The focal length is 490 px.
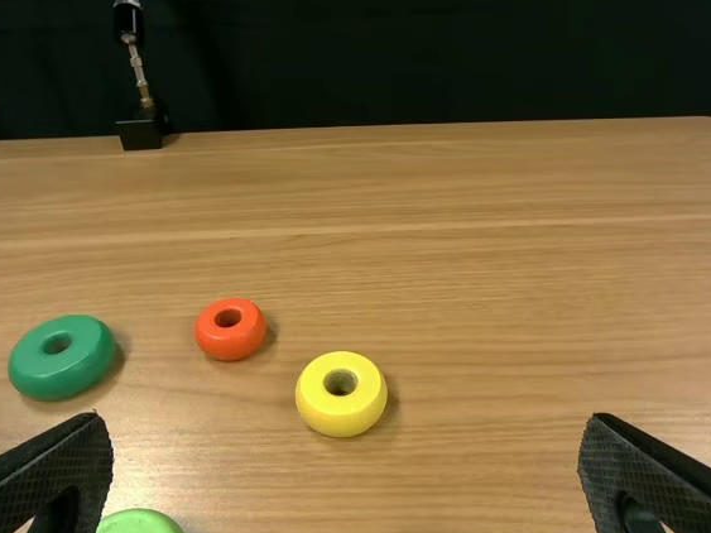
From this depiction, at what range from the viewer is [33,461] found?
0.073 meters

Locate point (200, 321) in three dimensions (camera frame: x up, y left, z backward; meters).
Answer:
(-0.034, 0.096, -0.301)

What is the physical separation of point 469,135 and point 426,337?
13.07 inches

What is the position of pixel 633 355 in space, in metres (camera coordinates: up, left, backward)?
(-0.054, -0.168, -0.299)

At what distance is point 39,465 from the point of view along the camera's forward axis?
7.4cm

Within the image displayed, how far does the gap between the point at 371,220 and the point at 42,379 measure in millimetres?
268

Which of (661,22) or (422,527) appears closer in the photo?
(422,527)

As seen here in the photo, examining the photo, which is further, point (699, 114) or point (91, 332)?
point (699, 114)

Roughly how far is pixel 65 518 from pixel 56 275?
0.345 metres

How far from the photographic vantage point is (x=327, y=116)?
2.152 ft

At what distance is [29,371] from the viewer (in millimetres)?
270

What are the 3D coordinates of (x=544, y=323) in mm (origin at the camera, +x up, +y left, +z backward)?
(-37, -123, -322)

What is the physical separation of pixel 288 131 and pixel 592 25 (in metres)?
0.390

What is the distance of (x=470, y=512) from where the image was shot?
0.738 feet

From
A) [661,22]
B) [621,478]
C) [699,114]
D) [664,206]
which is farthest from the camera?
[699,114]

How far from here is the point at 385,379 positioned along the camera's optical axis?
0.944 feet

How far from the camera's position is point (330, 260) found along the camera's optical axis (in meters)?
0.382

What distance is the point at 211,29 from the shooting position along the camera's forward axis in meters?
0.592

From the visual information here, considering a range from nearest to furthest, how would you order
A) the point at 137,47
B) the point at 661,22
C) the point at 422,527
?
the point at 422,527 < the point at 137,47 < the point at 661,22

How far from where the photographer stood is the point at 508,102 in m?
0.646

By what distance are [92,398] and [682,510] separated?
0.958 ft

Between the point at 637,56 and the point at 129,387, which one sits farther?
the point at 637,56

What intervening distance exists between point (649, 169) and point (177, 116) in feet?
1.860
